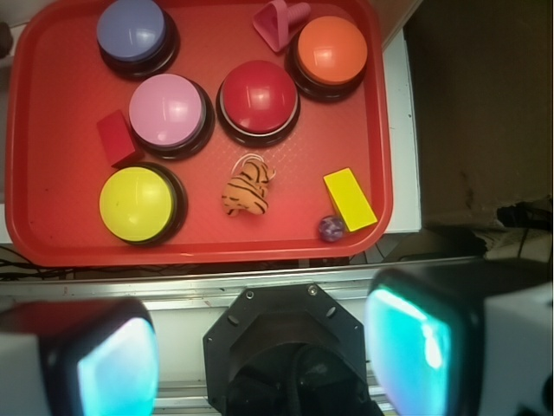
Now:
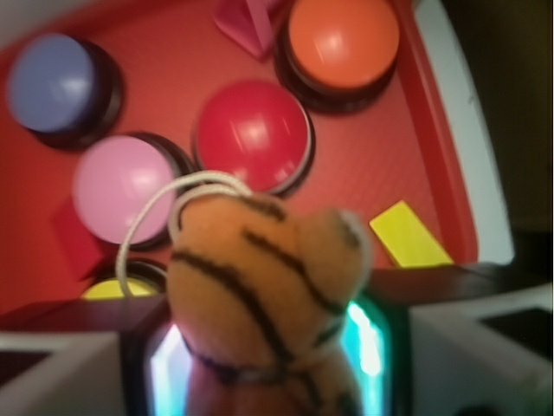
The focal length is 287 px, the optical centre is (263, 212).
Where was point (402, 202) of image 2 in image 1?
[348, 169]
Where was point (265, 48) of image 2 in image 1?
[281, 47]
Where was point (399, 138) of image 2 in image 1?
[355, 128]
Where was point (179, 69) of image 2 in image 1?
[220, 46]
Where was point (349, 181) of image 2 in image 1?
[316, 148]
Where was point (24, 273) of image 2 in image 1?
[62, 159]
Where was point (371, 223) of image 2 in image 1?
[325, 177]
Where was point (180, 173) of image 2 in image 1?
[205, 111]
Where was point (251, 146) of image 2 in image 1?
[256, 106]
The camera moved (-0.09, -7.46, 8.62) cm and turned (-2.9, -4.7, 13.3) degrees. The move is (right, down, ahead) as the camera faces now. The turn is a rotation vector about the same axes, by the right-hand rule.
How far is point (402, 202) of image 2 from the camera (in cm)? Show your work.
Same point in image 1: (348, 169)
Lens distortion: small
Without the rotation = (348, 169) rotated by (2.9, 4.7, -13.3) degrees = (361, 131)
Shift in y = 131 - 202 = -71 px
Pixels from centre = 131 - 212 = -81 px
Depth = (focal length * move down - pixels from centre * move ahead) / shift = (287 * (-7.46) - (-81) * 8.62) / (-71) = (-2141.02 - (-698.22)) / (-71) = -1442.8 / (-71) = 20.3 cm
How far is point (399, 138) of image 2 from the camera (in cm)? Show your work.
Same point in image 1: (355, 128)
Lens distortion: small
Without the rotation = (355, 128) rotated by (2.9, 4.7, -13.3) degrees = (359, 87)
Shift in y = 87 - 138 = -51 px
Pixels from centre = 87 - 212 = -125 px
Depth = (focal length * move down - pixels from centre * move ahead) / shift = (287 * (-7.46) - (-125) * 8.62) / (-51) = (-2141.02 - (-1077.5)) / (-51) = -1063.52 / (-51) = 20.9 cm
